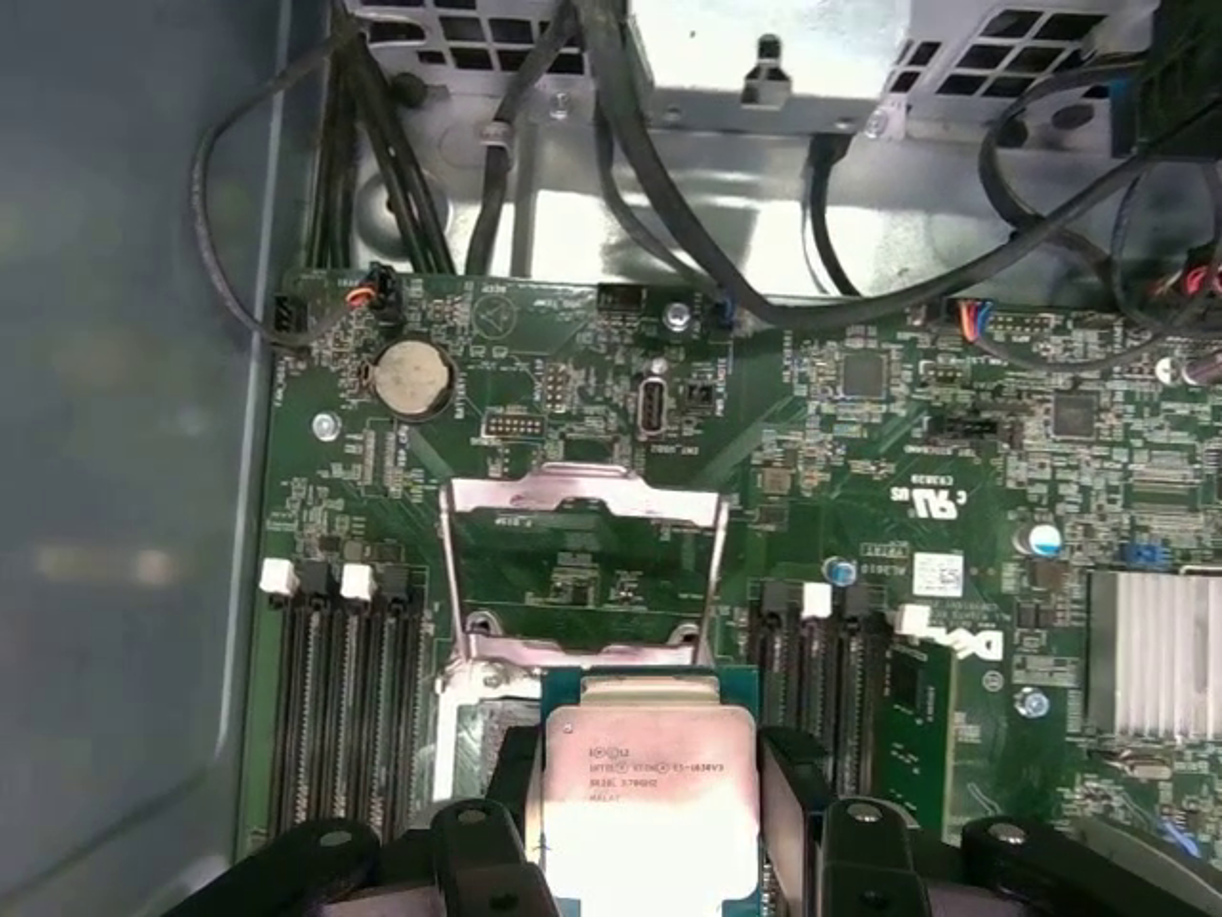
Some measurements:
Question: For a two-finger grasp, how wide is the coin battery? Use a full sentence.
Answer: Measured across, the coin battery comes to 0.023 m.

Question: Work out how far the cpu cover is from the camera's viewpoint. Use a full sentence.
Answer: Measured from the camera, the cpu cover is 0.203 m away.

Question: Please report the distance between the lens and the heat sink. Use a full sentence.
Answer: The distance between the camera and the heat sink comes out to 0.191 m.

